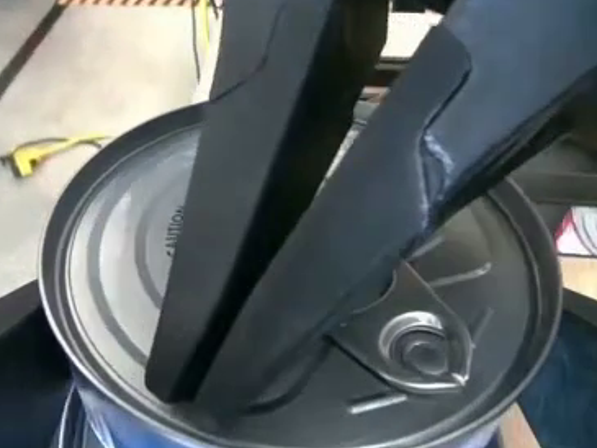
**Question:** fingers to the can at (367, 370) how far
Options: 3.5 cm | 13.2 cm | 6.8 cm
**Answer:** 3.5 cm

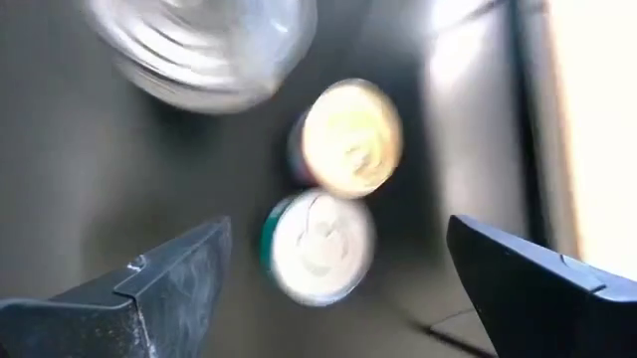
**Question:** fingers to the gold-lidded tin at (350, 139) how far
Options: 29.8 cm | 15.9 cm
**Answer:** 15.9 cm

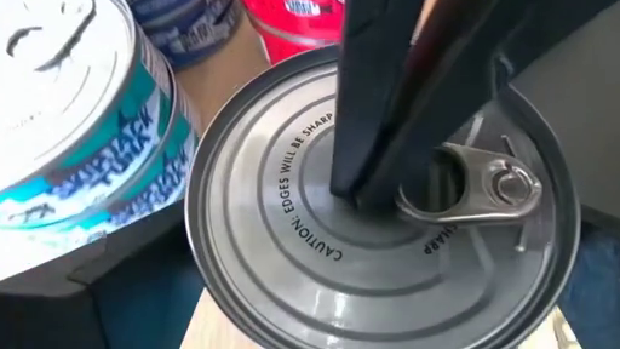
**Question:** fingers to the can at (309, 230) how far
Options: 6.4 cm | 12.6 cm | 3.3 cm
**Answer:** 3.3 cm

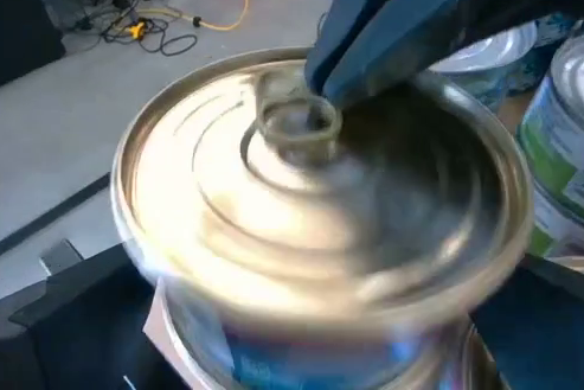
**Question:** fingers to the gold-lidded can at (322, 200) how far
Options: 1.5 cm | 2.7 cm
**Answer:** 2.7 cm

